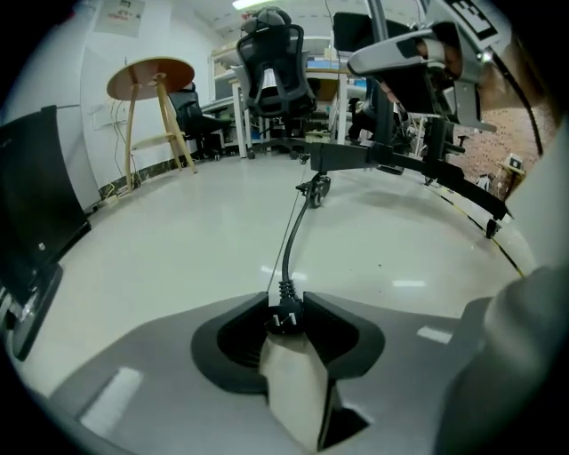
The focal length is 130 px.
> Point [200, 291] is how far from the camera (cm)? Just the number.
11.0
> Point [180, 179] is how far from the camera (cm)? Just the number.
60.7
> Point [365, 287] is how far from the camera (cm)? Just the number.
10.9
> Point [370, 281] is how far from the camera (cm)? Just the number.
11.4
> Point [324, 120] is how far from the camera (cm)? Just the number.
176.5
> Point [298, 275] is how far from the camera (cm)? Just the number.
12.8
